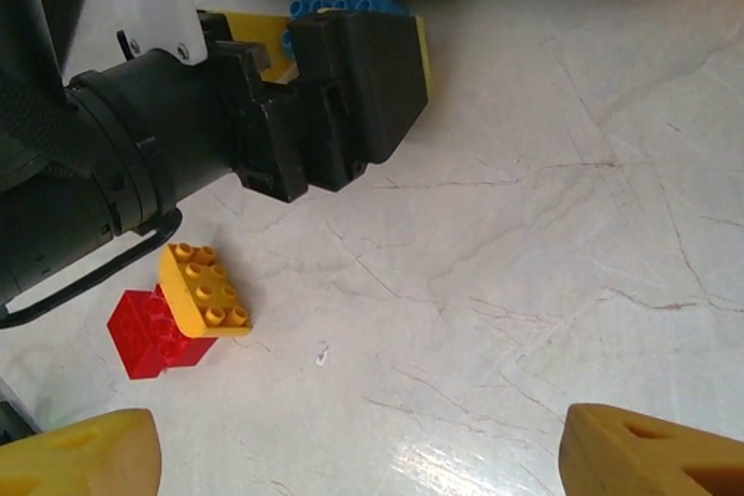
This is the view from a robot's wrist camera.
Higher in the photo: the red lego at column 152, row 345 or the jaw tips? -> The red lego at column 152, row 345
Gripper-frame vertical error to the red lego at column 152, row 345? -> Down 14.5 cm
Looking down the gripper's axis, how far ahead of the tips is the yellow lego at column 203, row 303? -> 19.2 cm
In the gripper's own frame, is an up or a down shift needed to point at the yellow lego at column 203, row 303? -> Down
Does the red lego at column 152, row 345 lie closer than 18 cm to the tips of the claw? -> No
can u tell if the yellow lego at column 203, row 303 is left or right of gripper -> Left
